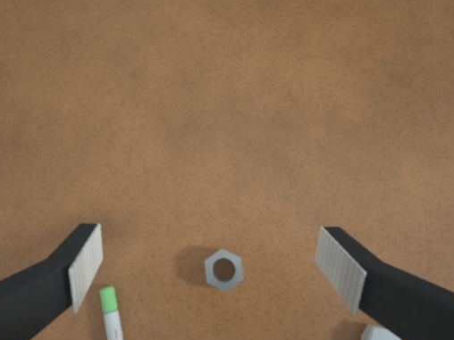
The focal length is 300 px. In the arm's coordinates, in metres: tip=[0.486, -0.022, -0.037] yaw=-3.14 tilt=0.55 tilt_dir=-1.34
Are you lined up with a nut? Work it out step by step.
Nut: pixel (218, 283)
Going straight down, the gripper lands at: (215, 245)
Error right in the picture ~ 0.002 m
Error up in the picture ~ -0.020 m
Picture right, in the arm's axes = (cos(yaw), sin(yaw)) = (cos(-3.14), sin(-3.14)) = (-1.000, -0.002)
Picture up, in the arm's axes = (-sin(yaw), cos(yaw)) = (0.002, -1.000)
Move = error right * picture right + error up * picture up = 0.002 * (-1.000, -0.002) + (-0.020) * (0.002, -1.000) = (-0.002, 0.020) m
Target = tip + move = (0.486, -0.022) + (-0.002, 0.020) = (0.484, -0.002) m
Distance to move = sqrt((-0.002)**2 + 0.020**2) = 0.02010 m
Lined up (within 0.02 m)? 0.02010 >= 0.02, so no
